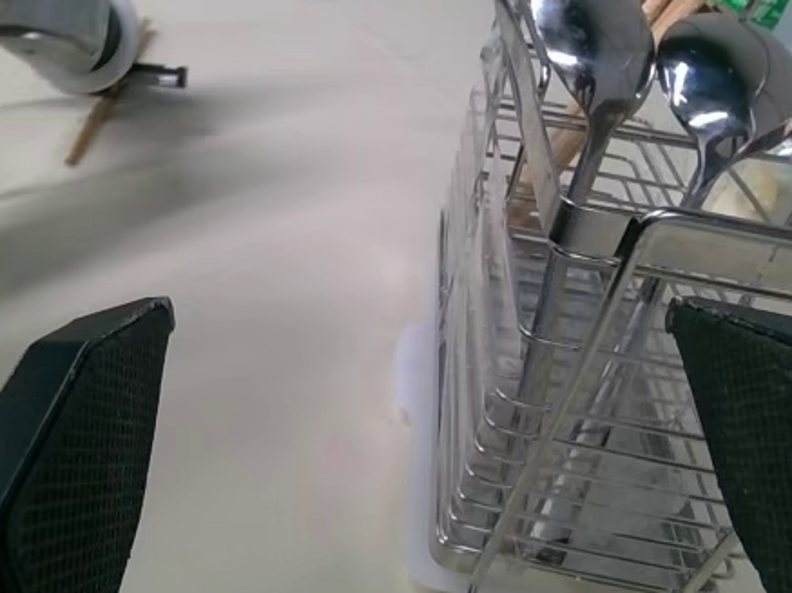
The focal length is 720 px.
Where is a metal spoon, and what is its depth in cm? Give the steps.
Pixel: (593, 26)
Opposite edges: (563, 80), (653, 62)
Size in pixels = √((653 - 563)² + (80 - 62)²) = 92 px
Real size ≈ 2.6 cm
Depth = focal length · real size / size in pixels = 720 · 2.6 / 92 = 20.3 cm
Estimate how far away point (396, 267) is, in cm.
36.6
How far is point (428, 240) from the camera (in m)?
0.389
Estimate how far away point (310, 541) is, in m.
0.234
